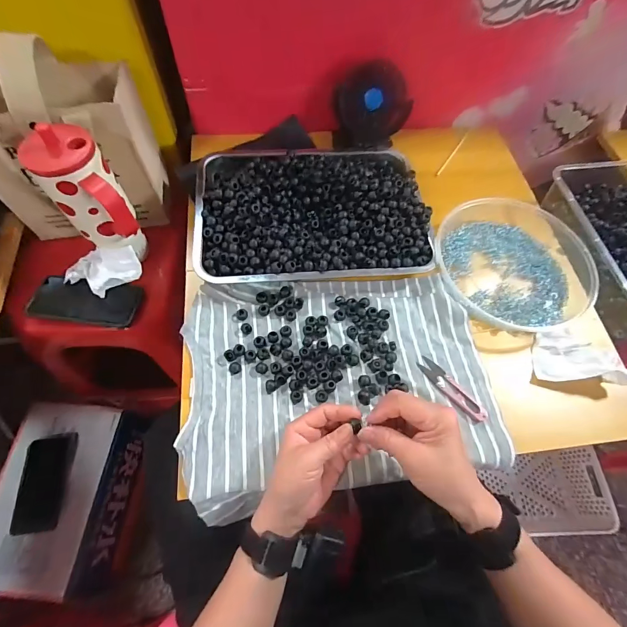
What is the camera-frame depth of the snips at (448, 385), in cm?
45.2
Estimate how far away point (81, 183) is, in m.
0.461
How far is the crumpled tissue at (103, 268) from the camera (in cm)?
56.5
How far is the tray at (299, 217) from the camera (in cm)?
53.9
